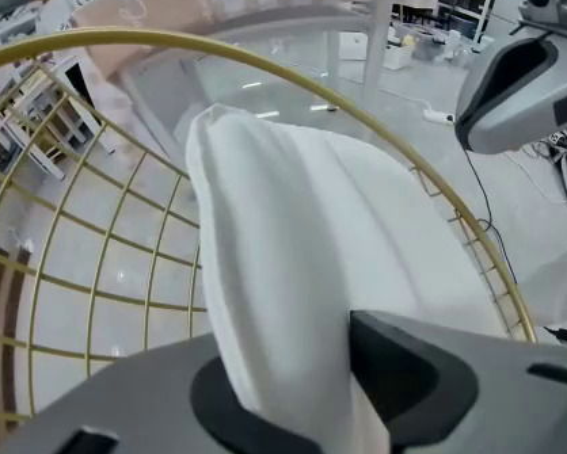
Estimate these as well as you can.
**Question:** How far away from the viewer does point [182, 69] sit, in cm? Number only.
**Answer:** 80.6

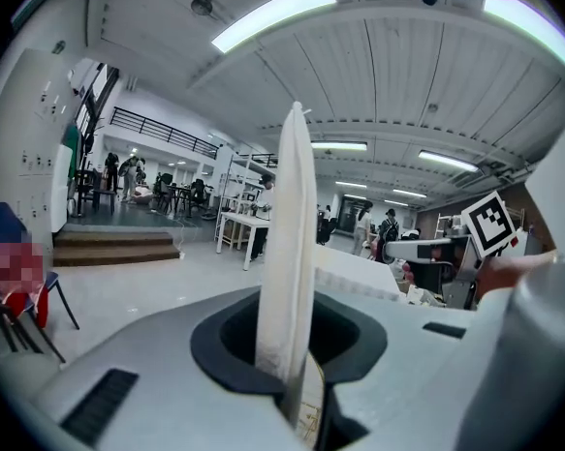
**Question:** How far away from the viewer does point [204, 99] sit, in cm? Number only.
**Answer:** 192.7

